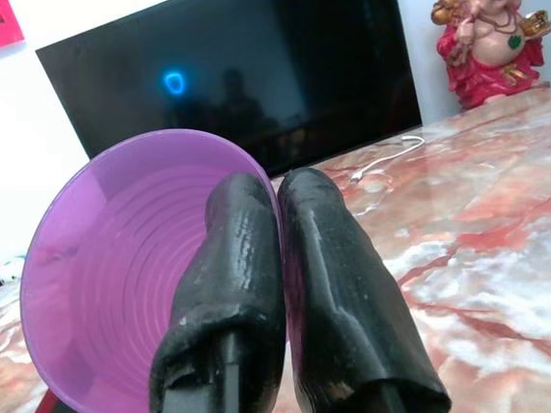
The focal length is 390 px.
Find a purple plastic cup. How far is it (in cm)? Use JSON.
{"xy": [118, 238], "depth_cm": 13.0}
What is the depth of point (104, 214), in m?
0.126
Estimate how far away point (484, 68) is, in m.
1.197
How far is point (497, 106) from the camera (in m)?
0.832
